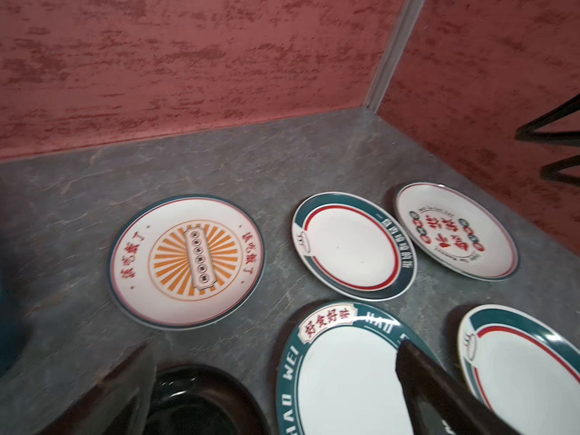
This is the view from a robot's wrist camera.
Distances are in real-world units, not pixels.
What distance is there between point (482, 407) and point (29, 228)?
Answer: 0.432 meters
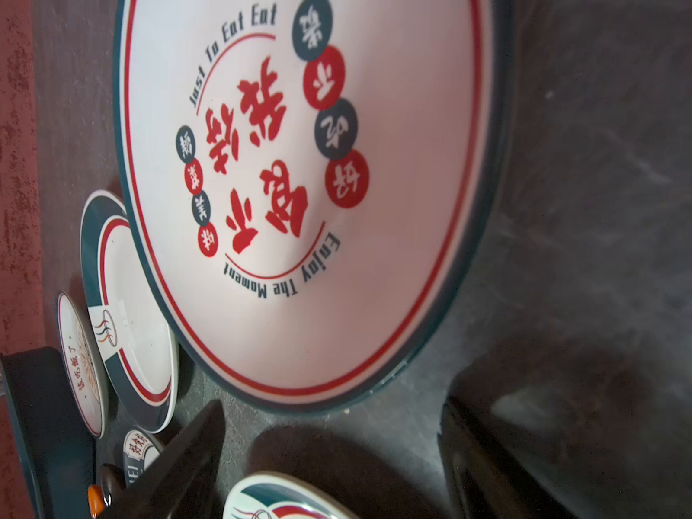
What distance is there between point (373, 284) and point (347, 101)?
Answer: 0.058 meters
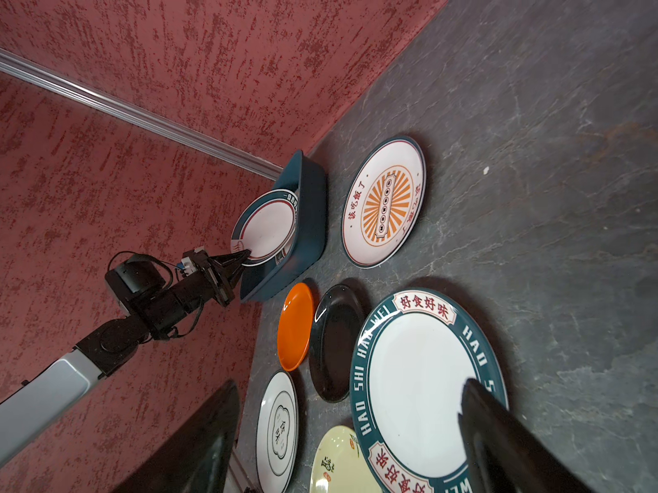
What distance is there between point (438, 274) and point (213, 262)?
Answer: 0.422 meters
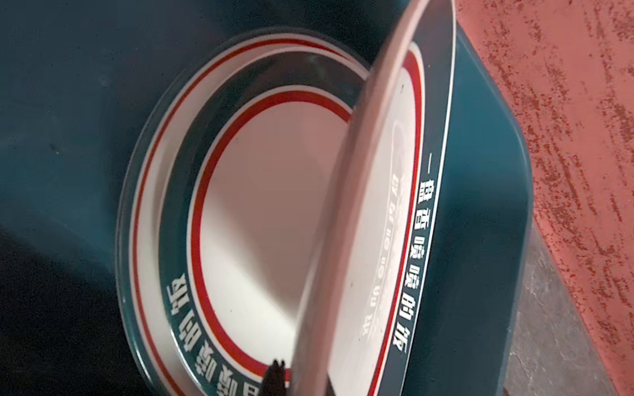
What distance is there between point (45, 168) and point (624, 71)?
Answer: 0.404 meters
